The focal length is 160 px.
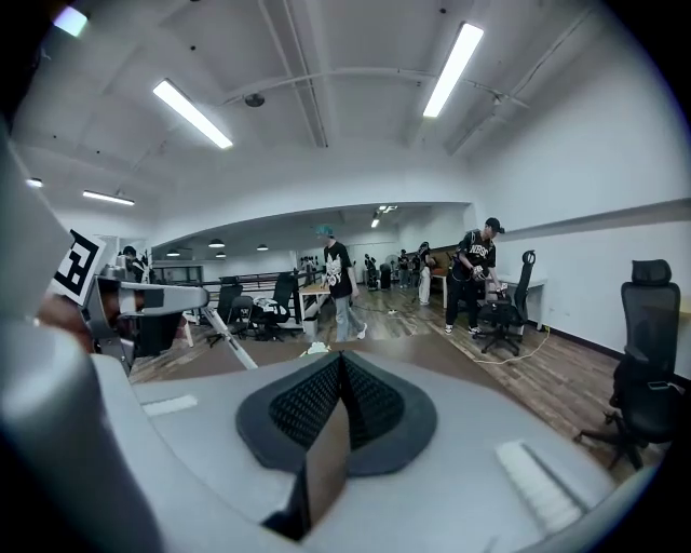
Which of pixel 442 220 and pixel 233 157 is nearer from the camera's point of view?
pixel 233 157

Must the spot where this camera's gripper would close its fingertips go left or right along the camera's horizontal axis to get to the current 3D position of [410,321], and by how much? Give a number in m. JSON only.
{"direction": "right", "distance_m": 1.278}

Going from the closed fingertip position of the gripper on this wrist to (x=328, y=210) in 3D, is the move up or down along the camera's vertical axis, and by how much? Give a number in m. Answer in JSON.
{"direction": "up", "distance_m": 1.181}

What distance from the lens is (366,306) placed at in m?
4.140

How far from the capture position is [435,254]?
450.2 cm

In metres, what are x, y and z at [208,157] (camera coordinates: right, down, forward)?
(-2.797, -2.429, 2.420)

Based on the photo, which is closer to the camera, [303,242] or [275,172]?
[275,172]

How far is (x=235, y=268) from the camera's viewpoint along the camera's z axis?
4967 millimetres

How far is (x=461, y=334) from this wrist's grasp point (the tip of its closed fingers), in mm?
2777

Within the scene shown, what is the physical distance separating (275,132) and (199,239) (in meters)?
4.705

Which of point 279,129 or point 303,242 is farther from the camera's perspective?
point 303,242

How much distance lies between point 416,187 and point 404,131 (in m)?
1.084

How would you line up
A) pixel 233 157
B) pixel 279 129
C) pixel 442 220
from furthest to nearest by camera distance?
pixel 442 220 > pixel 233 157 > pixel 279 129

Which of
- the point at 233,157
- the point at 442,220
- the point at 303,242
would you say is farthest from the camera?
the point at 303,242

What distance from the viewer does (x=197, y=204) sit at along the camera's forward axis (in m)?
2.821

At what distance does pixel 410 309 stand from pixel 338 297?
85.25 inches

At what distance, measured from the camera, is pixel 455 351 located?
571 mm

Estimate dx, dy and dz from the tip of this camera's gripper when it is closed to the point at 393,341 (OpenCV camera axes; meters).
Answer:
(0.261, 0.289, 0.648)

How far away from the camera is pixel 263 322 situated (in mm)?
2237

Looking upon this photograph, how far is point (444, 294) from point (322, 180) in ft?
11.157

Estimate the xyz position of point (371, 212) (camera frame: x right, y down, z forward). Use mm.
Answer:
(994, -2031, 5245)

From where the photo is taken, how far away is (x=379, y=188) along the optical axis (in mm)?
2648

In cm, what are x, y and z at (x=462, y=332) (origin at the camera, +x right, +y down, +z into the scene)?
(183.5, 90.6, 208.5)

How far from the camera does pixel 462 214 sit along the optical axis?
121.42 inches

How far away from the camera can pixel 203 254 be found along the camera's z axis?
472.3 cm

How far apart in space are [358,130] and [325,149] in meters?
0.705

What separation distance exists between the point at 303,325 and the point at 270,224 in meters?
3.631
